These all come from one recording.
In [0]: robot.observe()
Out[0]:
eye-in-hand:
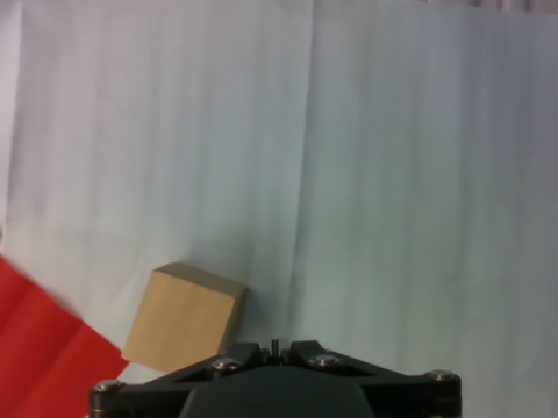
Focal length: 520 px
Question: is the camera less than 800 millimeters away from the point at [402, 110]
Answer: yes

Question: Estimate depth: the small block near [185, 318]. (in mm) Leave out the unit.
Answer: 339

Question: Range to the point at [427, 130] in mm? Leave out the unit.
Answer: 391

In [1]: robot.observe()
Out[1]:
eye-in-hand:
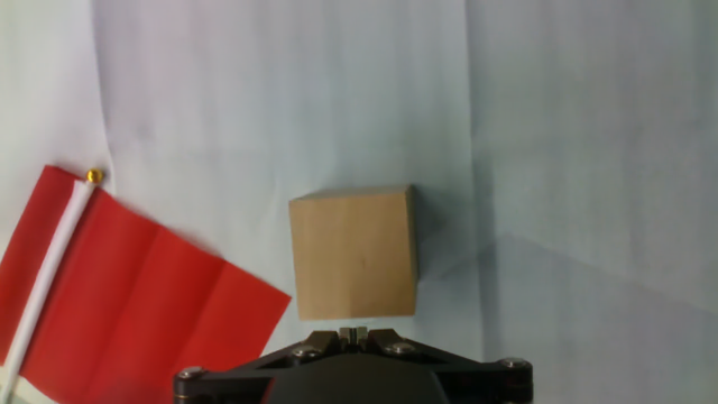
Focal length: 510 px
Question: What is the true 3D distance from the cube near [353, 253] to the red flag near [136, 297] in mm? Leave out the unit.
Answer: 159

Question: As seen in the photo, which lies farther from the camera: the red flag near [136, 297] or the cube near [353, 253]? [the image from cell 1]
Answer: red flag

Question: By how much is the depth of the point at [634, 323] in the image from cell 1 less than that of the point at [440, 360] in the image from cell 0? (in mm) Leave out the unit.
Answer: 101

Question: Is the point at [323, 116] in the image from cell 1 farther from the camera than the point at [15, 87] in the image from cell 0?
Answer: no

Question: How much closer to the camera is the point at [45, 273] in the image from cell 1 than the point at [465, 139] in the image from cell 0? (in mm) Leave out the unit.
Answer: 69

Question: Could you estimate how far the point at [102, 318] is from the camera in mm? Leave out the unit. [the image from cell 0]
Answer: 400

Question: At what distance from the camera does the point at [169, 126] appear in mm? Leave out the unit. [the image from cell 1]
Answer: 308

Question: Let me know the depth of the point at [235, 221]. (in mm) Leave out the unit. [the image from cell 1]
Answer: 310

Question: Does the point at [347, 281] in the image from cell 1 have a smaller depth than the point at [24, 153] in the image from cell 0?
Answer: yes

